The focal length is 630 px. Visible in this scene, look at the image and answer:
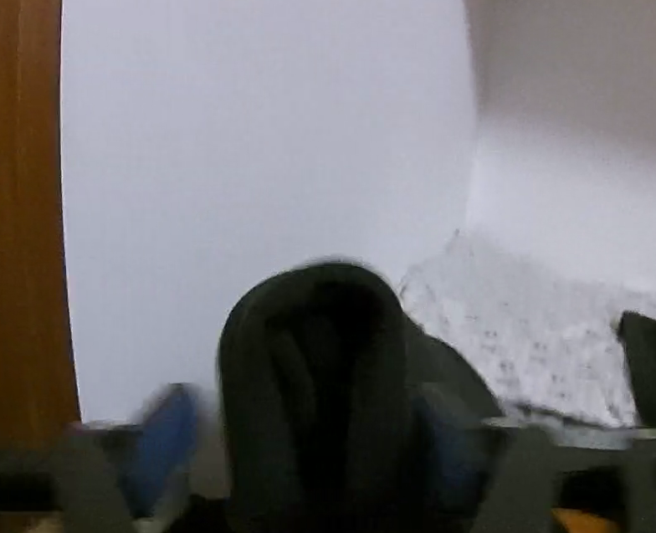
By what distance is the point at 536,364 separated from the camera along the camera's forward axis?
49.4 centimetres

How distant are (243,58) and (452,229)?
0.415m

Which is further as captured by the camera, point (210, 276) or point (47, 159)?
point (210, 276)

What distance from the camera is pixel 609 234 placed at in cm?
65.2

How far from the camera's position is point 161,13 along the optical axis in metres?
0.252

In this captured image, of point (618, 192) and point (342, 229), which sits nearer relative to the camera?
point (342, 229)

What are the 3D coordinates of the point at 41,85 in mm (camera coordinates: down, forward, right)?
(-57, 179, -91)

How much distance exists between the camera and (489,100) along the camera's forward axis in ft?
2.159

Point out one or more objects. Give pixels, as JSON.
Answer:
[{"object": "black garment", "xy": [316, 385]}]

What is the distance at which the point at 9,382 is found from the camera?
0.201 meters

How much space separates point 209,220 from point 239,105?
62mm

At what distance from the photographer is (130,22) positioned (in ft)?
0.784

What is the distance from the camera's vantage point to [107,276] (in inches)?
10.43

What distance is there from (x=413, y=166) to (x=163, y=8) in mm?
323

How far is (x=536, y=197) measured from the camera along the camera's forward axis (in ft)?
2.207

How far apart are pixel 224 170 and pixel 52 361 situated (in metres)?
0.142

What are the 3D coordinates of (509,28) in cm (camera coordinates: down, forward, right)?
(-25.4, 62.3, 19.9)

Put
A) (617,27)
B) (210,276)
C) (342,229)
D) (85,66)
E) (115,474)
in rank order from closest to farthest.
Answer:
(115,474) → (85,66) → (210,276) → (342,229) → (617,27)
